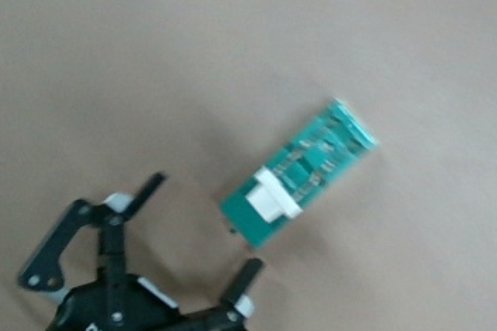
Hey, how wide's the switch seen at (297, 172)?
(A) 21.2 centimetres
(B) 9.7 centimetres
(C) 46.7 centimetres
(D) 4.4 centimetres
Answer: D
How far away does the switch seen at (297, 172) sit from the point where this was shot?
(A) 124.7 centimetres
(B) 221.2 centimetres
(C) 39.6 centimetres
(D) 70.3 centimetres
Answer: C
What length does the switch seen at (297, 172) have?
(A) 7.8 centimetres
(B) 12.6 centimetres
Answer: B
